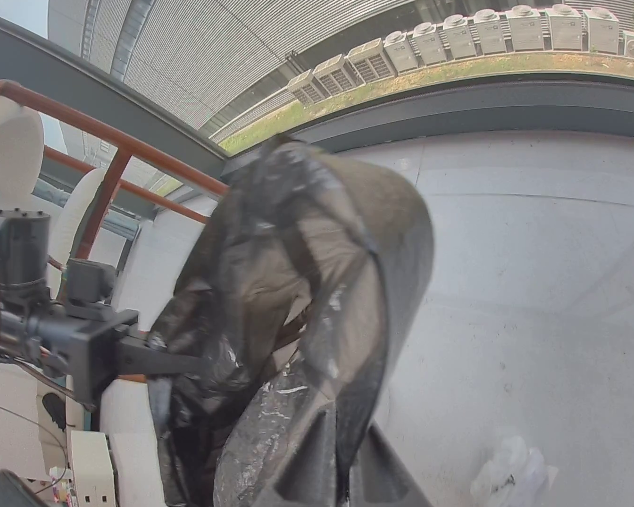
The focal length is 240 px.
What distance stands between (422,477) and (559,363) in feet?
0.742

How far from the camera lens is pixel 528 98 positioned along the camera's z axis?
0.859 ft

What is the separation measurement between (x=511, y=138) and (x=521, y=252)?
20.2cm

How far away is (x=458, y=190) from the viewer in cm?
34.7

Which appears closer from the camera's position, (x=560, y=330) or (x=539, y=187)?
(x=560, y=330)

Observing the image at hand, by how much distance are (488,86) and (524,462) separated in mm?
546

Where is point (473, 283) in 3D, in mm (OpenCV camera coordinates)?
(208, 36, 286)

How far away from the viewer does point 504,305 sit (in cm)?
25.0

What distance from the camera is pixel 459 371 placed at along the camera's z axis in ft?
0.838

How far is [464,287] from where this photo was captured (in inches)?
11.50

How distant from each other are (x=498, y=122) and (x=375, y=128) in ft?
0.755

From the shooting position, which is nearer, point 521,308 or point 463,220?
point 521,308

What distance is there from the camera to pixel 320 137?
56.6 cm

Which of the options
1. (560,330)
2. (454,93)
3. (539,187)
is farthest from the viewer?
(454,93)

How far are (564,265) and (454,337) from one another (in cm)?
17.2

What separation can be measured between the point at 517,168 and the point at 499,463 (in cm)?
40.4

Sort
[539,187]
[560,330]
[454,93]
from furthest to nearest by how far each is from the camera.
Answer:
[454,93]
[539,187]
[560,330]

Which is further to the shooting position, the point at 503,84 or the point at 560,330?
the point at 503,84

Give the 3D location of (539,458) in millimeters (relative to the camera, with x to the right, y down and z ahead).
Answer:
(241, 219, 143)

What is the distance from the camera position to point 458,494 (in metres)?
0.183

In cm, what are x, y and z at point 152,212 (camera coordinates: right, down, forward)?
(-129.0, -34.2, 174.8)

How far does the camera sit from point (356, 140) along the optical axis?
0.513 m

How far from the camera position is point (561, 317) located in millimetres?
197
